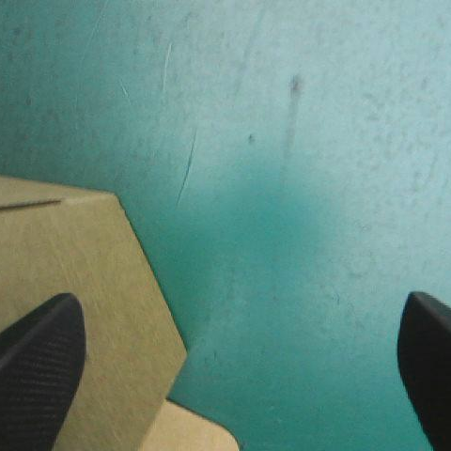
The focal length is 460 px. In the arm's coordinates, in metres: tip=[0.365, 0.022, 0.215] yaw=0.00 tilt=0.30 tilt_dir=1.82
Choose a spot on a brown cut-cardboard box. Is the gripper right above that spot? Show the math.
Brown cut-cardboard box: pixel (56, 225)
Where the gripper would land: (254, 243)
Error right in the image ≈ -0.077 m
Error up in the image ≈ 0.017 m
Image right, in the arm's axes = (cos(yaw), sin(yaw)) = (cos(0.00), sin(0.00)) = (1.000, 0.000)
Image up, in the arm's axes = (-sin(yaw), cos(yaw)) = (0.000, 1.000)
Move = error right × image right + error up × image up = -0.077 × (1.000, 0.000) + 0.017 × (0.000, 1.000) = (-0.077, 0.017) m
Goal = tip + move = (0.365, 0.022) + (-0.077, 0.017) = (0.288, 0.039) m
Length of the move = √((-0.077)² + 0.017²) = 0.079 m
Lined up (within 0.02 m)? 0.079 ≥ 0.02, so no
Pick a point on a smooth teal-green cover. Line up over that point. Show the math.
Smooth teal-green cover: pixel (315, 160)
Where the gripper would land: (254, 243)
Error right in the image ≈ 0.032 m
Error up in the image ≈ 0.047 m
Image right, in the arm's axes = (cos(yaw), sin(yaw)) = (cos(0.00), sin(0.00)) = (1.000, 0.000)
Image up, in the arm's axes = (-sin(yaw), cos(yaw)) = (0.000, 1.000)
Move = error right × image right + error up × image up = 0.032 × (1.000, 0.000) + 0.047 × (0.000, 1.000) = (0.032, 0.047) m
Goal = tip + move = (0.365, 0.022) + (0.032, 0.047) = (0.397, 0.069) m
Length of the move = √(0.032² + 0.047²) = 0.057 m
Already lined up (within 0.02 m)? 0.057 ≥ 0.02, so no
